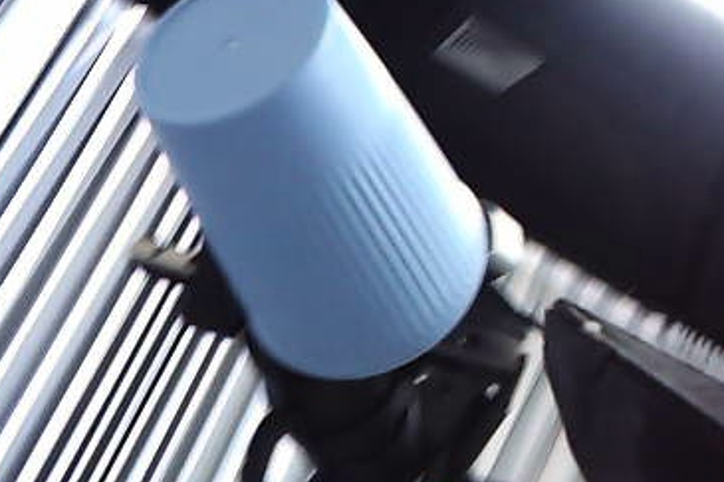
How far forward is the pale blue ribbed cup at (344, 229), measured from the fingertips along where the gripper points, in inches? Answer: 4.8 in
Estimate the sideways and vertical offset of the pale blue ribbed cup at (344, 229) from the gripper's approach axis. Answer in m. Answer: right by 0.029 m / down by 0.041 m
